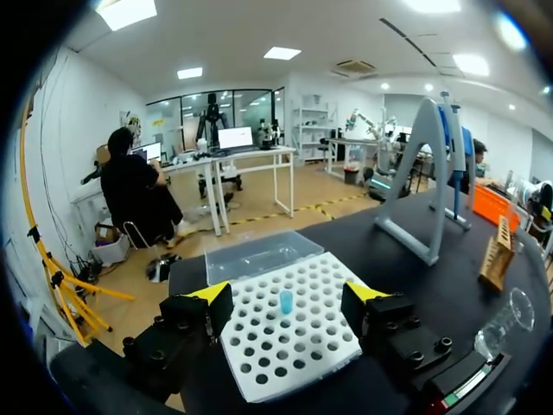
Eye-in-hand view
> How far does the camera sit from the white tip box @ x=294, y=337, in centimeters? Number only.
10.7
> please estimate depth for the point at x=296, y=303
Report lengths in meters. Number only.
0.136
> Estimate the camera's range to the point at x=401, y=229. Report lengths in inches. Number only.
12.6
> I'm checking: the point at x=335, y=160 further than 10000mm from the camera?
no
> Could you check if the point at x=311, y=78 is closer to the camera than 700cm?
yes
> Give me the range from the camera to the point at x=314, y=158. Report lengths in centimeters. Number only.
456.8
